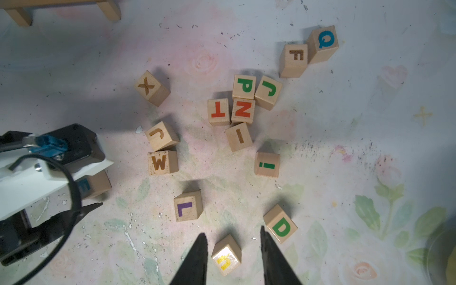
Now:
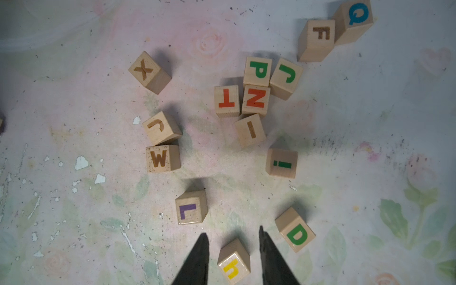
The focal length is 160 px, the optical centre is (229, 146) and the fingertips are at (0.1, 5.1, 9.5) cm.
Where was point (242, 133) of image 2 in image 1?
[232, 139]
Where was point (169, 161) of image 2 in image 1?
[168, 164]
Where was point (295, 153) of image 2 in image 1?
[277, 155]
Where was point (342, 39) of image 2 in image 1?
[315, 59]
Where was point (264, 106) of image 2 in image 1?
[250, 116]
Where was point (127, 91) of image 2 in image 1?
[131, 104]
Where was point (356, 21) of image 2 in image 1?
[324, 45]
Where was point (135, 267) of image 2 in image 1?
[136, 265]
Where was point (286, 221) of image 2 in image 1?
[272, 216]
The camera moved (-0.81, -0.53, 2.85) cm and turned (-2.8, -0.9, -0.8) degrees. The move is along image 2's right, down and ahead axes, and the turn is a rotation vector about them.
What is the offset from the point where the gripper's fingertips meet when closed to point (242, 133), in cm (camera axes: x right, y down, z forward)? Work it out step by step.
Match in image 1: (232, 139)
Lens distortion: small
With the camera's turn undone = (232, 139) rotated by (2.8, 0.9, 0.8) degrees = (235, 131)
Parallax in x = 235 − 242 = -7 px, too small to triangulate
Estimated depth ≈ 18.7 cm
Right of the camera = (x − centre x) × depth ÷ focal length = (242 − 229) × 18.7 ÷ 160 = 1.5 cm
Down from the camera = (y − centre y) × depth ÷ focal length = (133 − 146) × 18.7 ÷ 160 = -1.5 cm
From the fingertips = (right, down, depth) − fingertips = (1.5, -1.5, 18.7) − (0.1, 5.1, 9.5) = (1.4, -6.6, 9.2) cm
Between the fingers? no
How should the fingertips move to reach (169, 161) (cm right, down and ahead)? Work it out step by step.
Match in image 1: (168, 164)
Lens distortion: small
With the camera's turn undone = (168, 164) rotated by (2.8, 0.9, 0.8) degrees = (171, 155)
Parallax in y = 155 − 161 = -6 px, too small to triangulate
Estimated depth ≈ 19.2 cm
Right of the camera = (x − centre x) × depth ÷ focal length = (169 − 229) × 19.2 ÷ 160 = -7.2 cm
Down from the camera = (y − centre y) × depth ÷ focal length = (161 − 146) × 19.2 ÷ 160 = 1.8 cm
From the fingertips = (right, down, depth) − fingertips = (-7.2, 1.8, 19.2) − (0.1, 5.1, 9.5) = (-7.3, -3.3, 9.7) cm
Between the fingers? no
